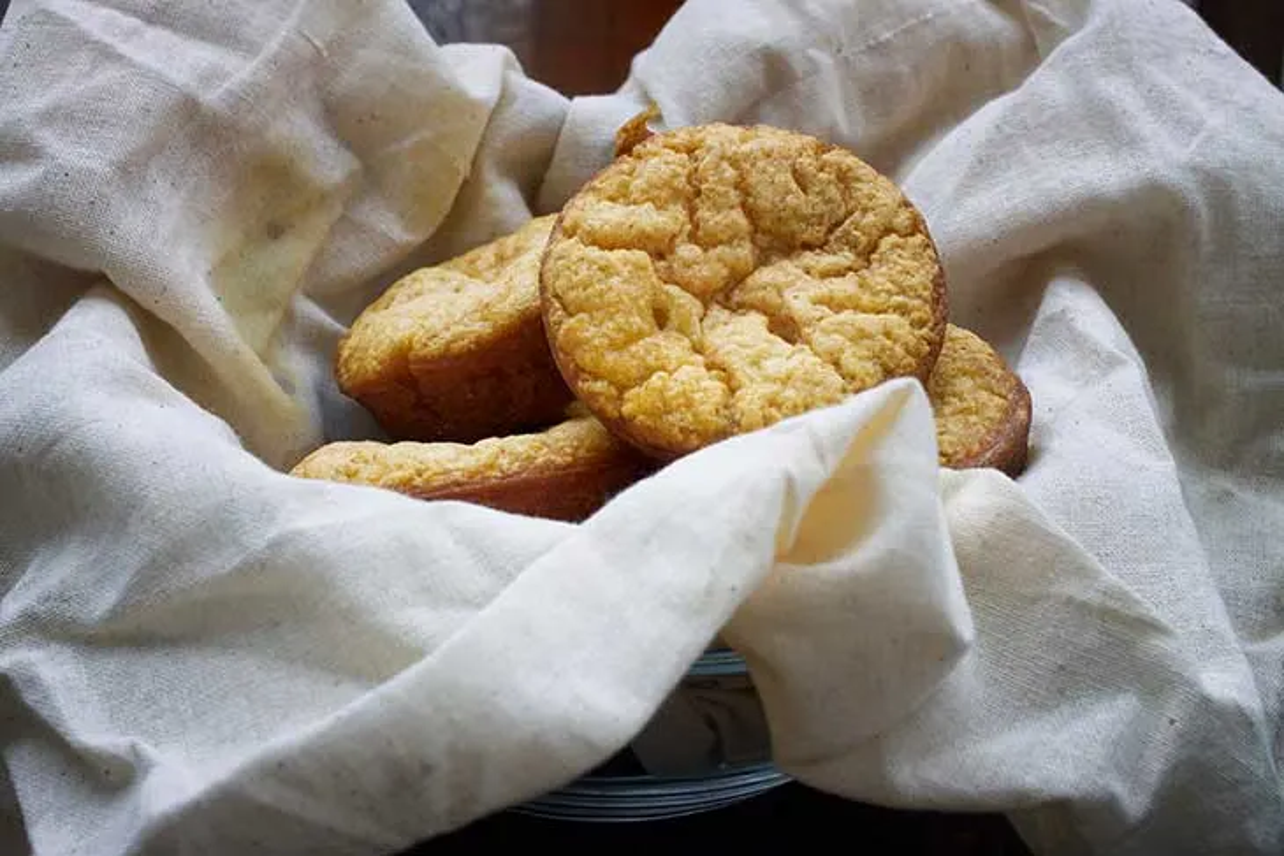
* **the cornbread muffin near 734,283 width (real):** 2.8 in
